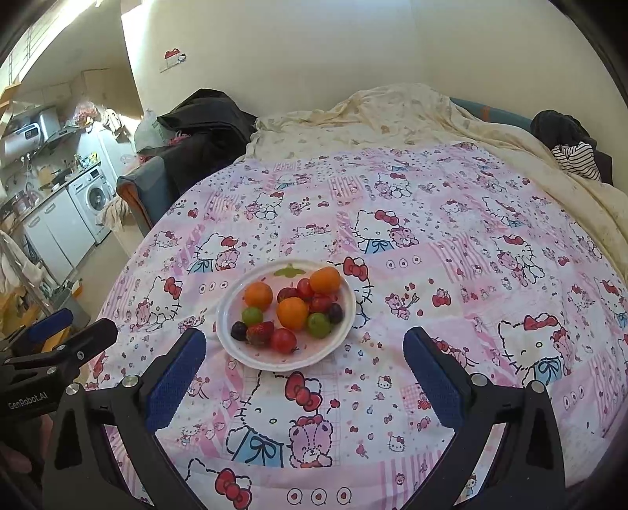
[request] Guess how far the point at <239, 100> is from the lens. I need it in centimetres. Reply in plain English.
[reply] The camera is separated from the point at <239, 100> by 132.2 cm.
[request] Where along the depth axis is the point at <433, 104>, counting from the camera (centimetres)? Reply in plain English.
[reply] The distance from the camera to the point at <433, 104> is 102.1 cm.
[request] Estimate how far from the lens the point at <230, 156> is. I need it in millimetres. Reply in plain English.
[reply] The point at <230, 156> is at a depth of 1136 mm.
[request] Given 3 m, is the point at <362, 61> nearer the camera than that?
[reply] Yes.
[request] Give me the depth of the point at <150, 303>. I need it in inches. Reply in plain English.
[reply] From the viewpoint of this photo, the point at <150, 303> is 14.7 in away.
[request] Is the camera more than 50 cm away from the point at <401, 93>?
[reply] Yes.
